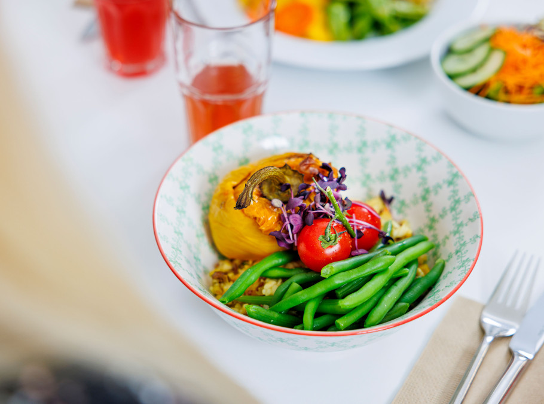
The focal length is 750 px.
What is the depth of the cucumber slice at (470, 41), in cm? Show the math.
Edge pixels: (453, 52), (494, 27)
Physical size ≈ 3.7 cm
Size in pixels = √((494 - 453)² + (52 - 27)²) = 48 px
Depth = focal length · physical size / size in pixels = 750 · 3.7 / 48 = 57.8 cm
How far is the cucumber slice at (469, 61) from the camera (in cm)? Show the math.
Edge pixels: (441, 65), (491, 49)
Physical size ≈ 4.0 cm
Size in pixels = √((491 - 441)² + (65 - 49)²) = 52 px
Depth = focal length · physical size / size in pixels = 750 · 4.0 / 52 = 57.7 cm
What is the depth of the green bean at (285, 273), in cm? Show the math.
Edge pixels: (262, 273), (309, 271)
Physical size ≈ 2.8 cm
Size in pixels = √((309 - 262)² + (273 - 271)²) = 47 px
Depth = focal length · physical size / size in pixels = 750 · 2.8 / 47 = 44.7 cm
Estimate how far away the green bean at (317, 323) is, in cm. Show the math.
Edge pixels: (294, 327), (339, 316)
Physical size ≈ 2.6 cm
Size in pixels = √((339 - 294)² + (327 - 316)²) = 46 px
Depth = focal length · physical size / size in pixels = 750 · 2.6 / 46 = 42.4 cm
